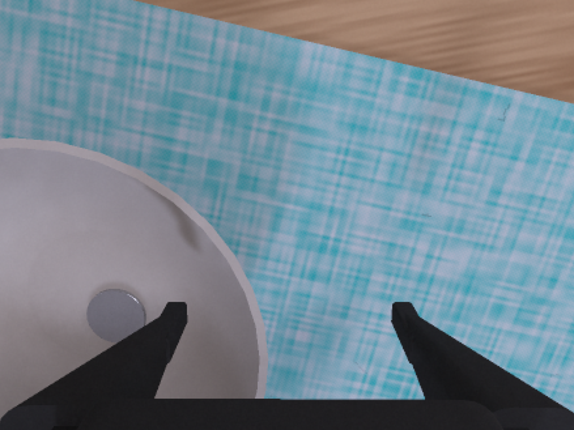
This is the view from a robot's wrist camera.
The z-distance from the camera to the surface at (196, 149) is 161 millimetres.
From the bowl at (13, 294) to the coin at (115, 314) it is 46 millimetres.
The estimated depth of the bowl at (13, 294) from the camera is 178 millimetres.
